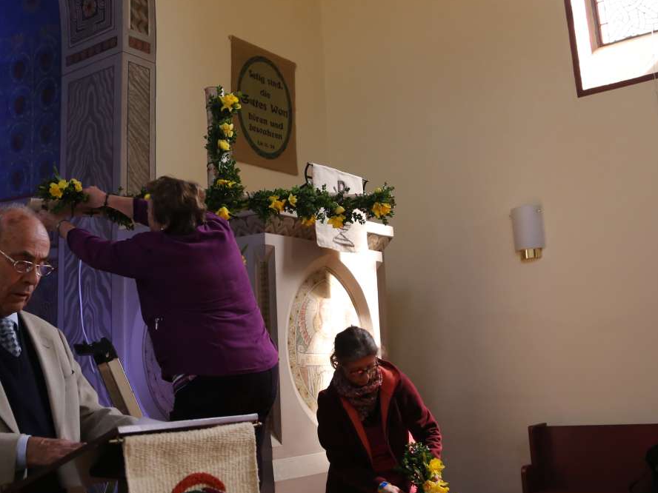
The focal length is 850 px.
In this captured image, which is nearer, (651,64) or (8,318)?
(8,318)

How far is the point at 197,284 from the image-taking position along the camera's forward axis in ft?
11.7

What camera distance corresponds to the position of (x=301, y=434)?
4643 mm

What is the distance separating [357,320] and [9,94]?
368 centimetres

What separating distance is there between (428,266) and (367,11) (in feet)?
8.22

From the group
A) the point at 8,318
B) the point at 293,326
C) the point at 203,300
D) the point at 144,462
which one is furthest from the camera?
the point at 293,326

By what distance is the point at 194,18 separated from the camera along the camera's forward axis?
6.56m

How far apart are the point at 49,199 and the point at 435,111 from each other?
398cm

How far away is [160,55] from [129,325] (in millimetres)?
2062

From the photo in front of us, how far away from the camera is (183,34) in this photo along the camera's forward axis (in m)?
6.43

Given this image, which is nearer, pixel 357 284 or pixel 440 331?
pixel 357 284

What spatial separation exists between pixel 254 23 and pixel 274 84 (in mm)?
552

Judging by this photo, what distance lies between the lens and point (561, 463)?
20.0 ft

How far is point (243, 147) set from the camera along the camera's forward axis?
6.83 meters

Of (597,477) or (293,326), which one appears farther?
(597,477)

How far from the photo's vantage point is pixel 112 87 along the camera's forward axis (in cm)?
591

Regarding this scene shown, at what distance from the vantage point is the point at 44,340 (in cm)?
246

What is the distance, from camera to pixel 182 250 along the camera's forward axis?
355cm

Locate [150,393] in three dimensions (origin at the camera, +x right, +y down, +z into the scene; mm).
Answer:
(-1039, 850, 4944)

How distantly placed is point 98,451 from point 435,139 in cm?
556

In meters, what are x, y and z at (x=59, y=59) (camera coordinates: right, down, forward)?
(-2.12, -1.47, 6.55)

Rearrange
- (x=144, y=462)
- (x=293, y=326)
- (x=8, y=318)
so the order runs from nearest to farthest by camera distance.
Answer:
(x=144, y=462) < (x=8, y=318) < (x=293, y=326)

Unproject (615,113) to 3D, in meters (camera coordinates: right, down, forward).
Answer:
(2.12, -0.99, 6.33)
